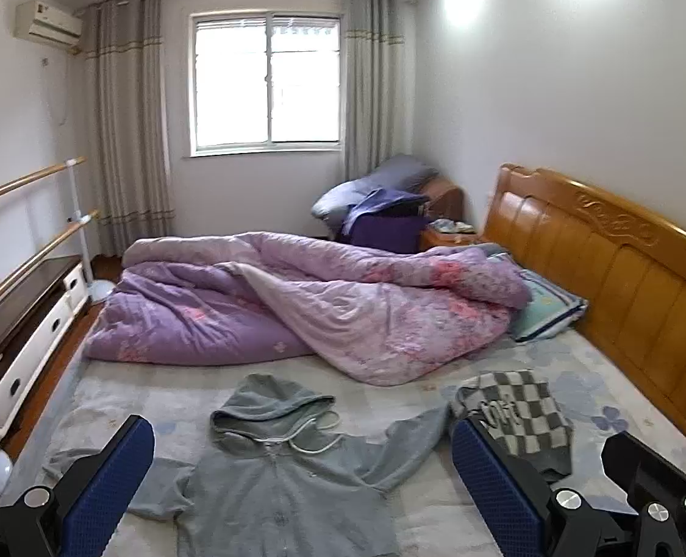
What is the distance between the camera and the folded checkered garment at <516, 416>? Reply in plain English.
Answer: Maybe 0.8 m.
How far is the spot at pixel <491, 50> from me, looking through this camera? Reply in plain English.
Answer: Looks like 2.1 m.
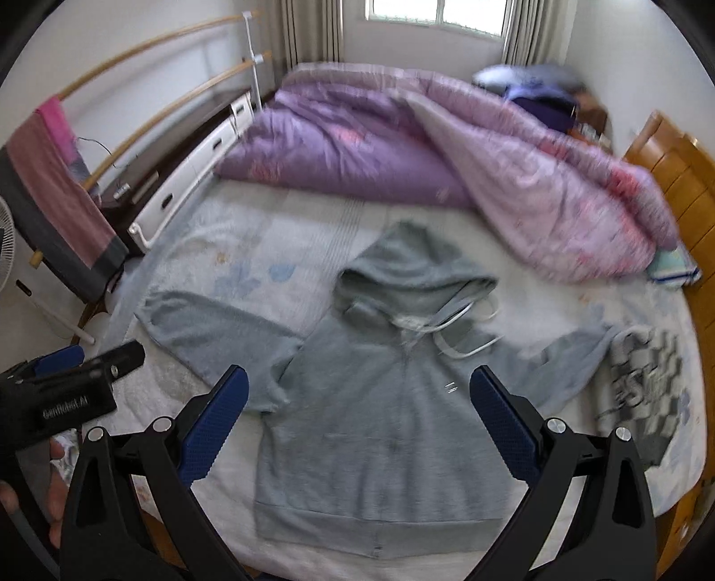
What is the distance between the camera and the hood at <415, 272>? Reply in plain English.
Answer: Maybe 0.6 m.
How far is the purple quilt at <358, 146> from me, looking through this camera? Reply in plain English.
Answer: Looks like 0.7 m.
